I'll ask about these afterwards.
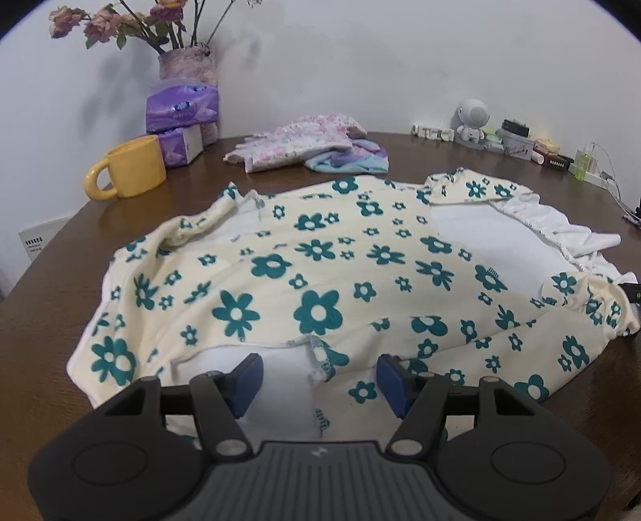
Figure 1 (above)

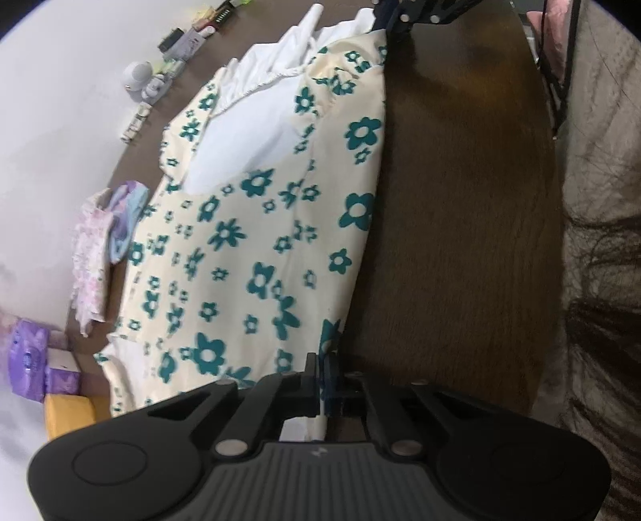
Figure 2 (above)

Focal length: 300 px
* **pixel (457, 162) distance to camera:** 6 inches
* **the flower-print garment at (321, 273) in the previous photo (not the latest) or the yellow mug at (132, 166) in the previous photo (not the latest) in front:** the flower-print garment
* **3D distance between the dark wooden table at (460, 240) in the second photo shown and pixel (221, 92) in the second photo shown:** 14 inches
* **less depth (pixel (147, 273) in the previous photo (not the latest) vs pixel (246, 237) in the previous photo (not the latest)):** pixel (147, 273) in the previous photo (not the latest)
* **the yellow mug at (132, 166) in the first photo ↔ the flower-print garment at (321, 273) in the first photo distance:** 14 inches
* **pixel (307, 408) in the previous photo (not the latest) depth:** 6 inches
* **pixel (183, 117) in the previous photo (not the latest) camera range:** 16 inches
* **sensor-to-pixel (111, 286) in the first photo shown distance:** 9 inches
